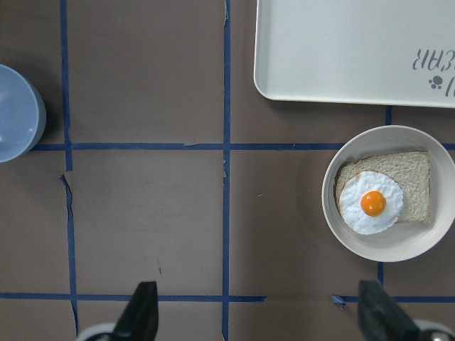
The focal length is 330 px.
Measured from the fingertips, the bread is forty-one centimetres away.
